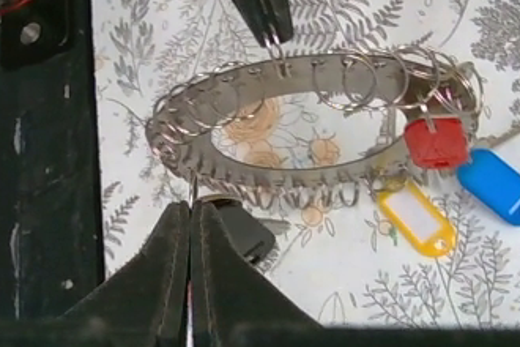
Does nudging the yellow tag at (416, 218) on its right side, as the camera sees it, move it closer or farther, relative to the blue tag at (500, 188)?
farther
For a loop over y counting down from height-1 in top-left-origin pixel coordinates, which is reached first, the yellow tag at (416, 218) or the red tag at (434, 141)?
the yellow tag
If the two objects switched spots, which would shift left in the camera's view, the yellow tag at (416, 218) or the blue tag at (500, 188)?
the blue tag
